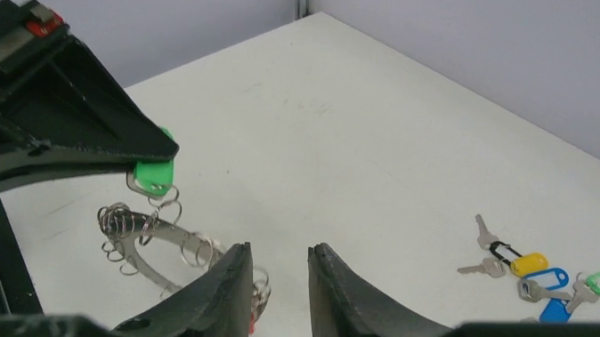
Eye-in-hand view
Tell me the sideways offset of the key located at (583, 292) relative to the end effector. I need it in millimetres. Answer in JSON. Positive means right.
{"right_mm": 325}
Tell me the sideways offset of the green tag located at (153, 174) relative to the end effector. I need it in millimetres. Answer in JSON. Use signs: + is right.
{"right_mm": -75}
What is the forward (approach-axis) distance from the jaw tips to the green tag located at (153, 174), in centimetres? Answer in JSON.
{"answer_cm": 7.5}
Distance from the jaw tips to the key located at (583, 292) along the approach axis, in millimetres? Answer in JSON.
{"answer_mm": 107}
